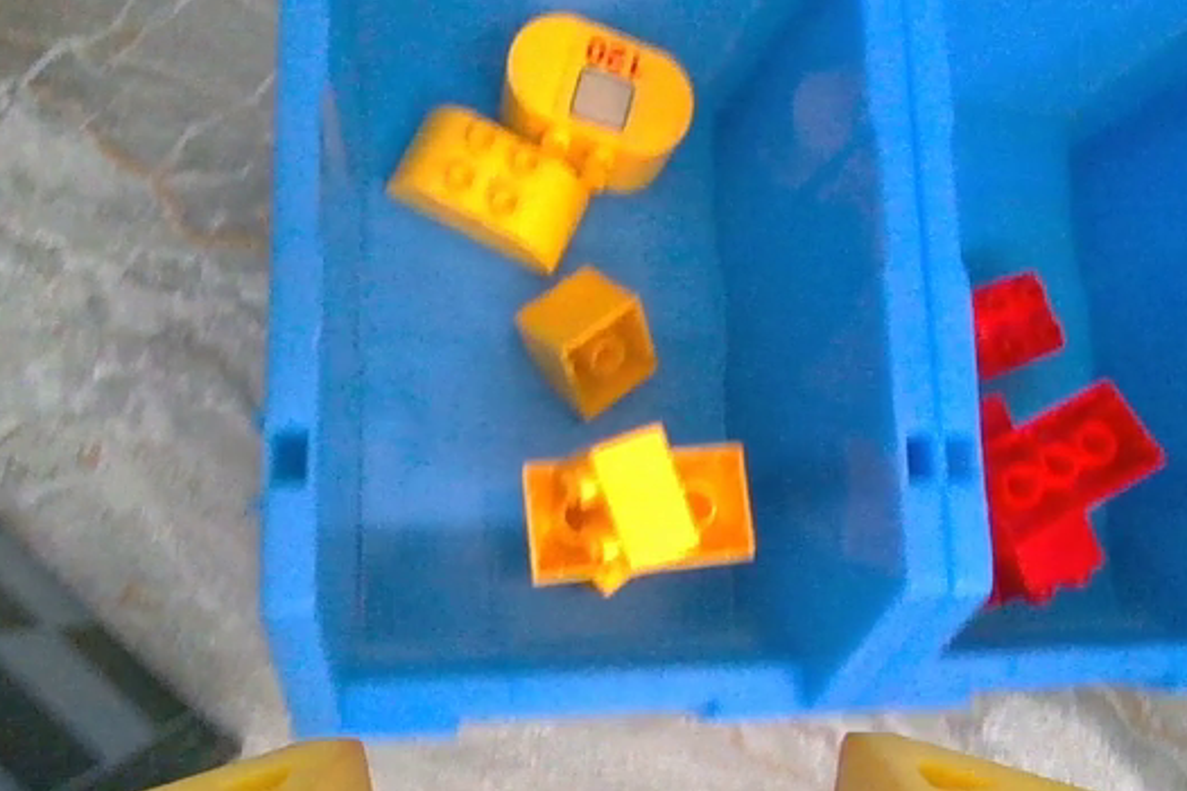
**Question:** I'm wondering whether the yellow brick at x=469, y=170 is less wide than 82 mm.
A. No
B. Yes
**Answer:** B

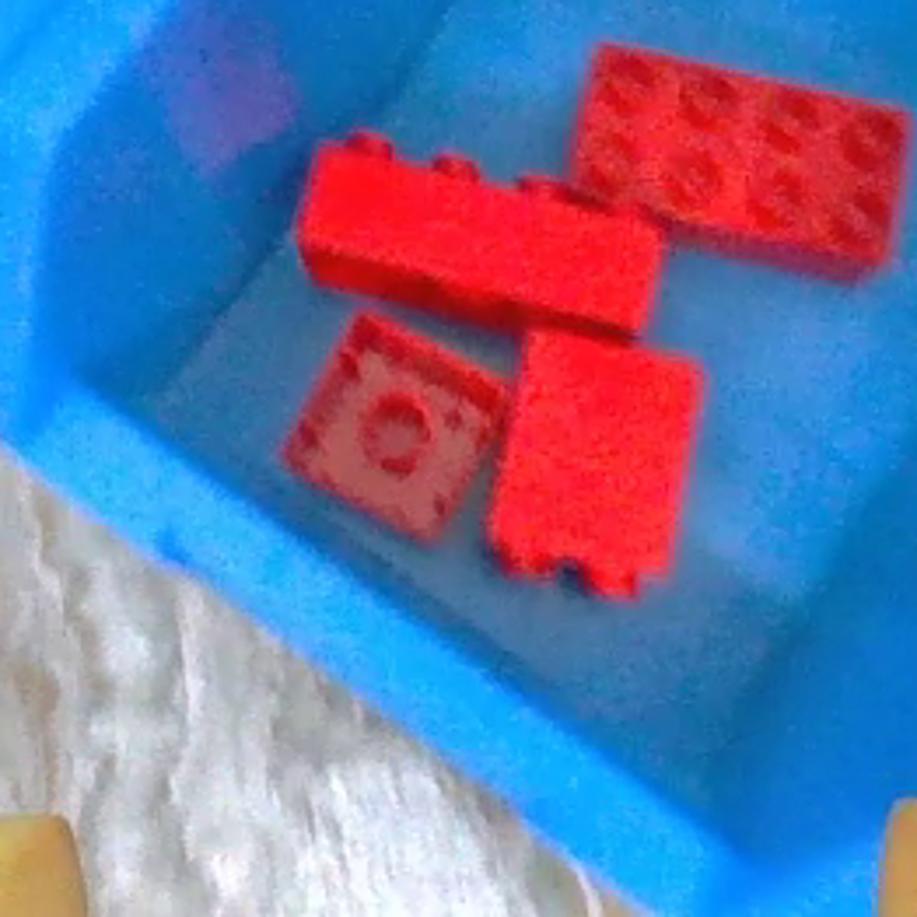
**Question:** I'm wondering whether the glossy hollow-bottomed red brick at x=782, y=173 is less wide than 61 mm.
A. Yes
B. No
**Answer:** A

